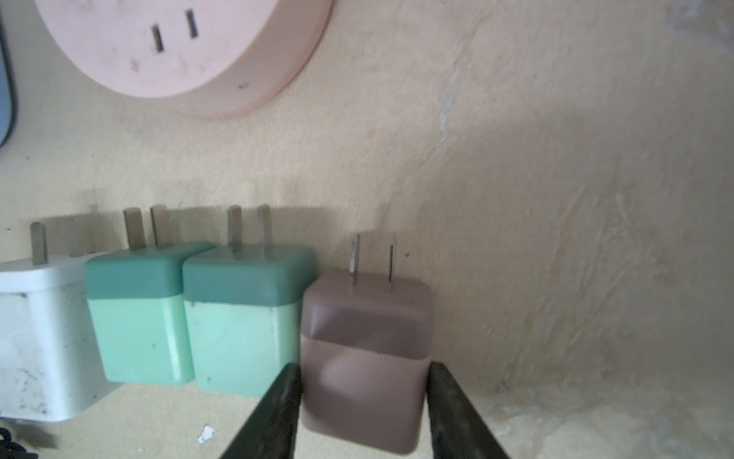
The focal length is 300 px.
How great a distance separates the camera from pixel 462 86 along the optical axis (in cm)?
10.0

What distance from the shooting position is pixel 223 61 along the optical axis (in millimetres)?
87

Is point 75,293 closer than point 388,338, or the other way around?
point 388,338

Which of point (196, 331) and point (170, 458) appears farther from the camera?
point (170, 458)

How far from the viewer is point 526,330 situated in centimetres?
10.7

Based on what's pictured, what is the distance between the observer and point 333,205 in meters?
0.12

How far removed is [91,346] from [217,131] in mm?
97

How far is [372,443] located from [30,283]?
0.435ft

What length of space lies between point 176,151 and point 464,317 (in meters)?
0.13

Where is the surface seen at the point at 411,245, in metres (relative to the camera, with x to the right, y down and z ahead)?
(0.017, 0.005, 0.111)

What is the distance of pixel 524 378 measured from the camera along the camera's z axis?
4.32 inches

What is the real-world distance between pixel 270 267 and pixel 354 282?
0.03m

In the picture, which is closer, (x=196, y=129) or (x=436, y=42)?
(x=436, y=42)

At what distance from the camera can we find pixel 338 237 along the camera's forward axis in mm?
117

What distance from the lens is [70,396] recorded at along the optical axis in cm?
11.8

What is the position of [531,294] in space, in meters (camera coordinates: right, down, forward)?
(0.057, 0.021, 0.105)

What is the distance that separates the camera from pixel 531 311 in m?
0.11

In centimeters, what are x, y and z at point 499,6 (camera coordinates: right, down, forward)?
(4.3, -6.8, 9.4)

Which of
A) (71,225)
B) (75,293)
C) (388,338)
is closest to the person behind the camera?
(388,338)

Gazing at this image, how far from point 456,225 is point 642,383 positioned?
0.253 ft

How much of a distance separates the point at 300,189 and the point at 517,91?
8.3 centimetres

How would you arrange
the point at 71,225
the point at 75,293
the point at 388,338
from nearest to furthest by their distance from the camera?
the point at 388,338
the point at 75,293
the point at 71,225

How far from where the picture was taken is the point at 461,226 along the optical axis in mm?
107
